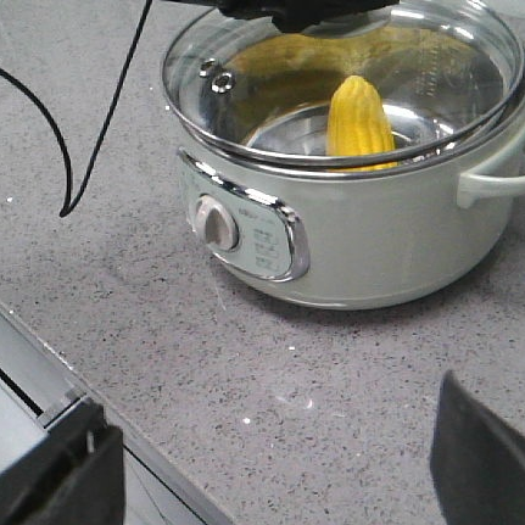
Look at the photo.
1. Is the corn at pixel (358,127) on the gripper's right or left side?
right
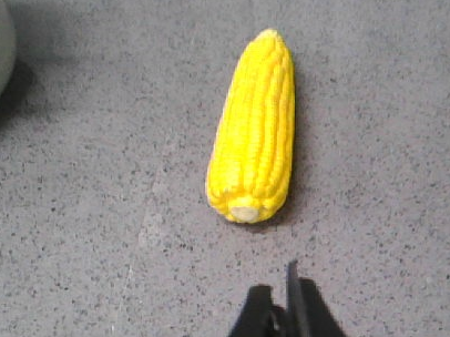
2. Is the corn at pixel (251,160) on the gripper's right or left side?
left
